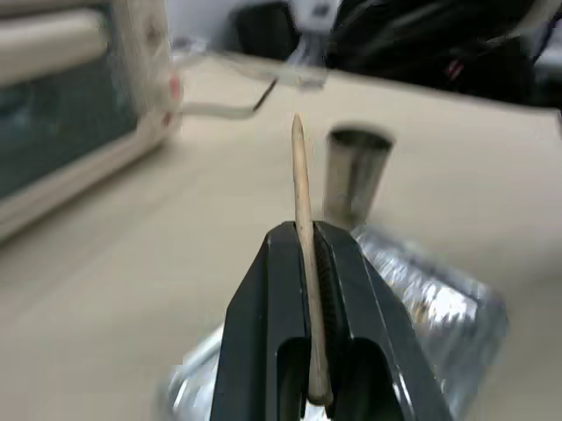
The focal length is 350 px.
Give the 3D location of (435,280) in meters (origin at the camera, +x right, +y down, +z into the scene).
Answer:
(0.122, 0.054, 0.267)

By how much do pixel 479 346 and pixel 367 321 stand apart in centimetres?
20.9

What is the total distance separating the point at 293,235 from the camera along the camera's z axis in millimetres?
82

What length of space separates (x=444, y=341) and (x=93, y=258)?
0.906 feet

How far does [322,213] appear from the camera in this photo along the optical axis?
0.332 meters

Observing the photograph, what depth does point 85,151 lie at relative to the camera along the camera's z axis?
311mm

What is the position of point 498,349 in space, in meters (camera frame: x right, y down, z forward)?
(0.142, 0.090, 0.220)

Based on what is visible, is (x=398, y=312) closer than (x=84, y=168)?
Yes

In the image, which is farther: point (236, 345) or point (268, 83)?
point (268, 83)

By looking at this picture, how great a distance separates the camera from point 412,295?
0.255 meters

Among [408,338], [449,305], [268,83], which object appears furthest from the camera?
[268,83]

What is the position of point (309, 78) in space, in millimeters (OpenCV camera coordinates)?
(61, -263, 678)

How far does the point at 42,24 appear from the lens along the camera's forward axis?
9.40 inches

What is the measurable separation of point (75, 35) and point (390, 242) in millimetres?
299

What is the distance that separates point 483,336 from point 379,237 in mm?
109

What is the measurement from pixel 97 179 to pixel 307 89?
435 mm

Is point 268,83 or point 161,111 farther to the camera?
point 268,83

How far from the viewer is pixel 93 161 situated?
324mm

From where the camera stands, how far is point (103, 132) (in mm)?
322

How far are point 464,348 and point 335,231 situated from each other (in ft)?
0.631

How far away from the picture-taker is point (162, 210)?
0.340 m

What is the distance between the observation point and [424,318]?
0.788 feet

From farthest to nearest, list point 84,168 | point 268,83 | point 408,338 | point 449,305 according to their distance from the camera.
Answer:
point 268,83, point 84,168, point 449,305, point 408,338
